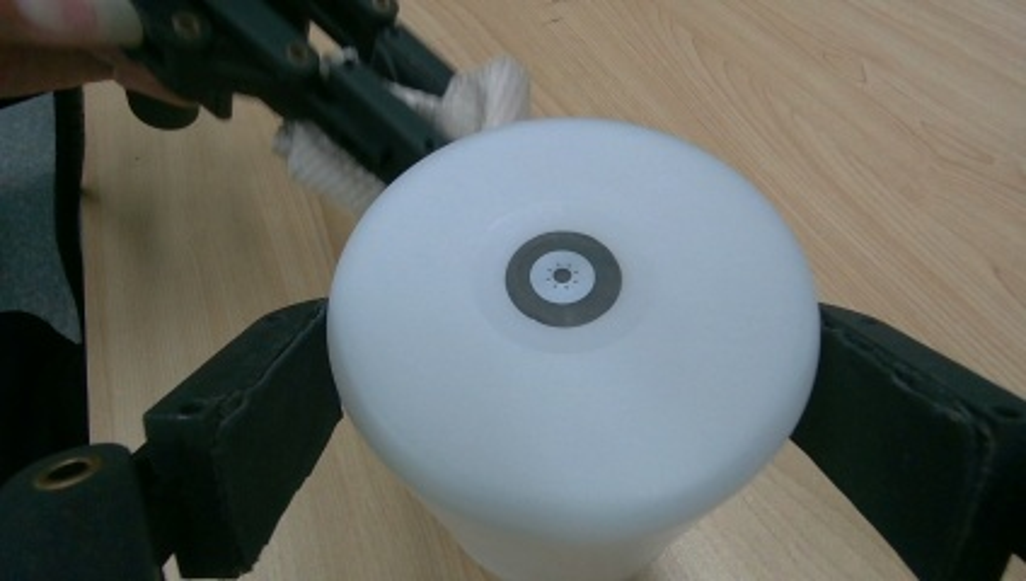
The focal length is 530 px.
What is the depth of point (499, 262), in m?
0.08
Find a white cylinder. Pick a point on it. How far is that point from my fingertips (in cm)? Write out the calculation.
Where the fingertips would meet: pixel (553, 320), depth ≈ 11.2 cm
White cylinder: pixel (574, 313), depth ≈ 7.2 cm
Ahead = object depth − fingertip depth = 7.2 − 11.2 = -4.0 cm
Right of the fingertips ≈ 0.0 cm
Down from the fingertips ≈ -0.3 cm
Distance = √(ahead² + right² + down²) = √((-4.0)² + 0.0² + (-0.3)²) = 4.0 cm
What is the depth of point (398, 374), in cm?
6.9
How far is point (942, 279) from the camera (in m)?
0.22
